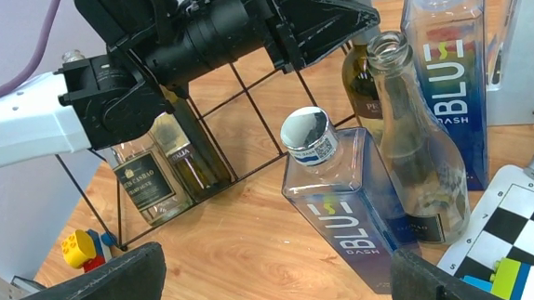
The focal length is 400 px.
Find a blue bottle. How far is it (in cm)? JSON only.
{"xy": [337, 188], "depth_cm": 26.6}
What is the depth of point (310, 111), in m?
0.260
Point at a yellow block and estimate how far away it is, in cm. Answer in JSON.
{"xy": [79, 252], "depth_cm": 64.7}
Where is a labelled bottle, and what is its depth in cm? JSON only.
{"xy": [421, 159], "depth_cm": 35.1}
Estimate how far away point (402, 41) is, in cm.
27.2
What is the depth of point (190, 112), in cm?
62.0
